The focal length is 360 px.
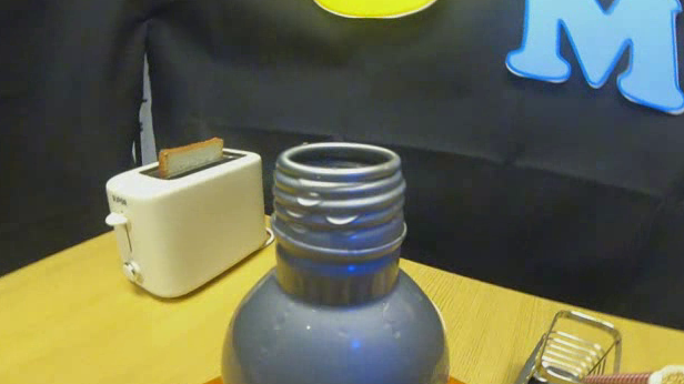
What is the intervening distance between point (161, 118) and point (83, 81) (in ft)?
0.922

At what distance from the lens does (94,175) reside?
2.789ft

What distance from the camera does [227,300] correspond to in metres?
0.437

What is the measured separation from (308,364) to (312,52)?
2.287 ft

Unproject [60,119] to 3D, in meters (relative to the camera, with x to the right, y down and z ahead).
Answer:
(-0.726, -0.243, 0.723)

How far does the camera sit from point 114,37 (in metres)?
0.778

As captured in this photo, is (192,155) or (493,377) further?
(192,155)

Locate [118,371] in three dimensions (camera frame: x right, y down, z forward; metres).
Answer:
(-0.244, 0.214, 0.291)

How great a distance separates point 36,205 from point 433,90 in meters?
0.989

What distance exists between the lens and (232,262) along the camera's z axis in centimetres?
51.5

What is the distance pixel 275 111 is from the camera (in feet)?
2.454

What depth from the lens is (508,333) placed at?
0.367 meters

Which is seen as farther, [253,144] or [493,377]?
[253,144]

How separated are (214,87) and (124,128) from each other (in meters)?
0.334

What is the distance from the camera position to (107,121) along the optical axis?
847mm

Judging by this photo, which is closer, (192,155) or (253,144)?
(192,155)

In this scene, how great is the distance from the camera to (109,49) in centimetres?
77.9
